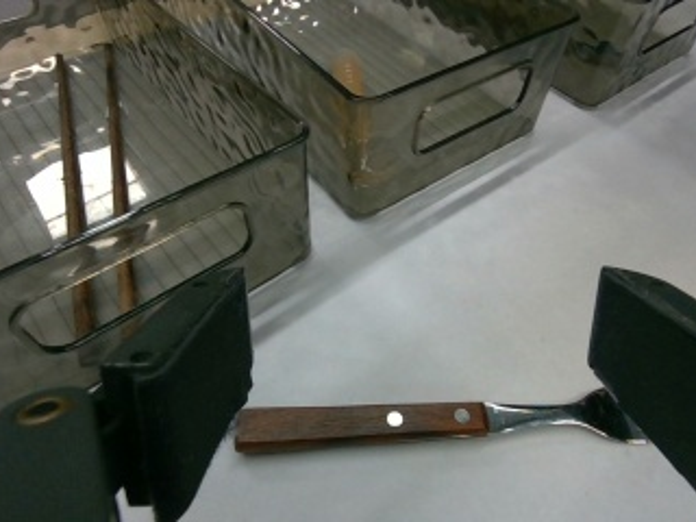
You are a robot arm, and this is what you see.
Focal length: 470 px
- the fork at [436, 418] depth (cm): 18.4
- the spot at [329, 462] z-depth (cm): 18.2
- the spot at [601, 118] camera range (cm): 31.6
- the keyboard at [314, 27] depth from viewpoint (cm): Keyboard not found.
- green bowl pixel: Green bowl not found.
